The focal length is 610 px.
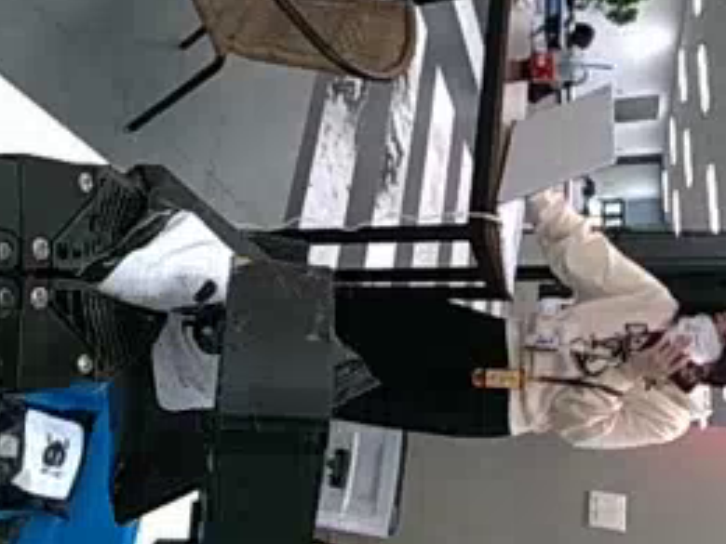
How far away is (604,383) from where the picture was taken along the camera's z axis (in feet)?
5.143

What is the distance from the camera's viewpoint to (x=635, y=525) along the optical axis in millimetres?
2028

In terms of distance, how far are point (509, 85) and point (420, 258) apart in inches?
100.01

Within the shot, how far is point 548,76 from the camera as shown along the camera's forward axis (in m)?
1.658

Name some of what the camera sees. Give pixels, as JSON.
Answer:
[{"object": "black packet", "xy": [177, 263]}]

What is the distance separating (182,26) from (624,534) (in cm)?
217.7

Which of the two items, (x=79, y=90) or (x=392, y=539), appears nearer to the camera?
(x=79, y=90)

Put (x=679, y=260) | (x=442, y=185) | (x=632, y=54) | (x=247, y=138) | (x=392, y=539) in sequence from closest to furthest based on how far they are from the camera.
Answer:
(x=679, y=260), (x=247, y=138), (x=392, y=539), (x=442, y=185), (x=632, y=54)

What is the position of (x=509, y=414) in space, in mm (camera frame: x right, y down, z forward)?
(408, 399, 1696)

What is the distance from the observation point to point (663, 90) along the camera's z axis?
9.025 meters

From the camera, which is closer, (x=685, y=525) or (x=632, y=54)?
(x=685, y=525)

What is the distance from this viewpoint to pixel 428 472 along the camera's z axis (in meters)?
2.405

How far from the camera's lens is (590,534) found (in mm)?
2078

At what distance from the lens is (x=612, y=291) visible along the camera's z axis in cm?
163.6

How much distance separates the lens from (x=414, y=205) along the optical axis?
3.977 meters

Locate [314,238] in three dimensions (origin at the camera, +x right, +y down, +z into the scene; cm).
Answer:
(-11.5, -7.8, 141.3)

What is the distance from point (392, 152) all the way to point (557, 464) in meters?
2.051

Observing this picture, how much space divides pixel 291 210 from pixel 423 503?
1.273m
